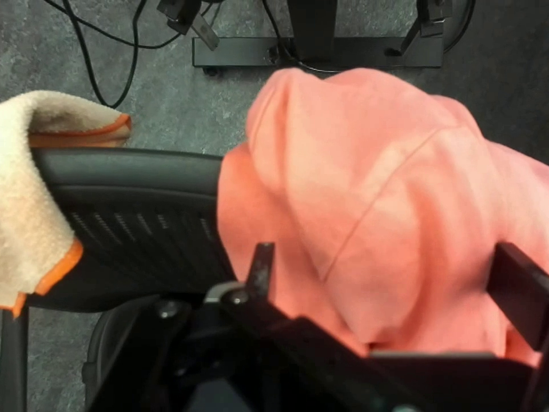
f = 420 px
Prompt: Camera-to-spot at pixel column 160, row 54 range?
Response: About 45.1 inches

Prompt: Camera-to-spot at pixel column 10, row 163 range?
Response: About 6.5 inches

Prompt: Camera-to-spot at pixel column 417, row 209 range?
Response: About 5.3 inches

Prompt: Camera-to-spot at pixel column 116, row 288 range?
Response: About 12.7 inches

Prompt: Camera-to-spot at pixel column 535, row 129 range?
Response: About 40.5 inches

Prompt: Camera-to-spot at pixel column 41, row 340 range?
Response: About 50.7 inches

Prompt: How far away from the viewer does the spot at pixel column 498, row 229 sit?
Response: About 5.5 inches

Prompt: Measure how far the spot at pixel column 116, row 288 and the spot at pixel column 535, row 129 are from each other.
Response: About 42.6 inches

